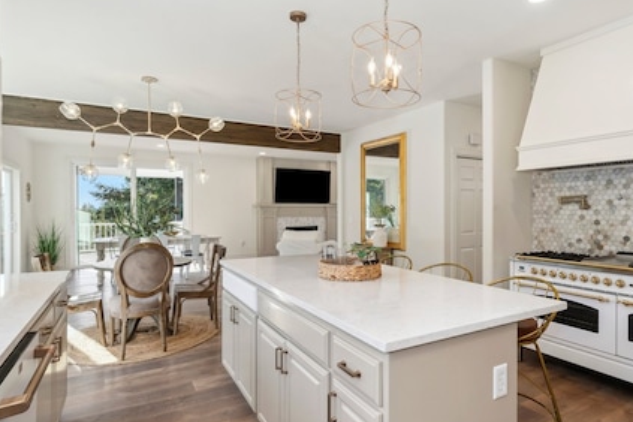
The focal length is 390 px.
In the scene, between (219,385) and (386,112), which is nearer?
(219,385)

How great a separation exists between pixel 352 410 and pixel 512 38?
3030 mm

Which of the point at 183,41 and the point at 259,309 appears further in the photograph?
the point at 183,41

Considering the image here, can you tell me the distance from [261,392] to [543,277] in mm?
2311

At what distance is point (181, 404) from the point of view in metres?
2.81

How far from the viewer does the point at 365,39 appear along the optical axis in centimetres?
317

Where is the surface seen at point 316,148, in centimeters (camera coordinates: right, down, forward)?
(4, -115, 728)

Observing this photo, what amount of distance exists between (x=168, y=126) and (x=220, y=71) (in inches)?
83.0

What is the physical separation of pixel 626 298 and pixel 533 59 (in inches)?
86.1

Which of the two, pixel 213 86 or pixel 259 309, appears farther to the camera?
pixel 213 86

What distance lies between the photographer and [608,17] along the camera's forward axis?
8.61 feet

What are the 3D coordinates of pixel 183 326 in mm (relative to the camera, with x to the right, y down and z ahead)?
(-1461, 1302, 4597)

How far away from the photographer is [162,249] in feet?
12.4

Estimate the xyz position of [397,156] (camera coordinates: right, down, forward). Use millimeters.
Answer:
(1224, -807, 5707)

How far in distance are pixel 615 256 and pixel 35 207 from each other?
30.3 ft

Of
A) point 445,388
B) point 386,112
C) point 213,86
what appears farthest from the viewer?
point 386,112

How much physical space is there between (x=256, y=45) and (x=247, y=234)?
21.9 feet

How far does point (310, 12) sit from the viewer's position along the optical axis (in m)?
2.78

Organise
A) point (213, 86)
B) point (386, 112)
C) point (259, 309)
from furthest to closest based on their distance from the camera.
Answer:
point (386, 112)
point (213, 86)
point (259, 309)

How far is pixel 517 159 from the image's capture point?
3556 mm

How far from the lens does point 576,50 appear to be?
2950mm

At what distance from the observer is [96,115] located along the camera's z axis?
542 centimetres

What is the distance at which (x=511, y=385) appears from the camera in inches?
59.9
